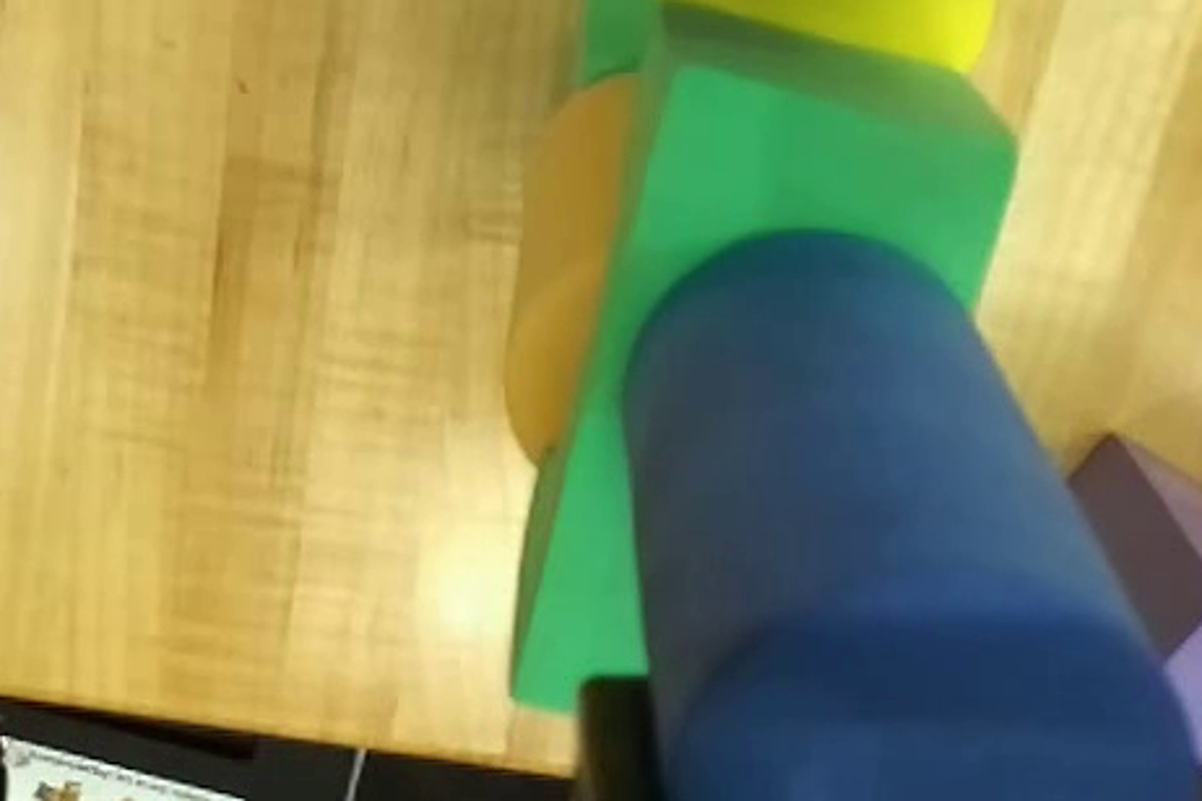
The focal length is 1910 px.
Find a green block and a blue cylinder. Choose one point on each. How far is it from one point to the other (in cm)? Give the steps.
Green block: pixel (794, 133), depth ≈ 19.0 cm
Blue cylinder: pixel (909, 687), depth ≈ 13.4 cm
Gap across the image ≈ 5.2 cm
Depth gap = 19.0 − 13.4 = 5.6 cm
Distance = √(gap across the image² + depth gap²) = √(5.2² + 5.6²) = 7.6 cm
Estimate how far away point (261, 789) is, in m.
1.000
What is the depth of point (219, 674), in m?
0.438
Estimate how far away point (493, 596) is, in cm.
42.7
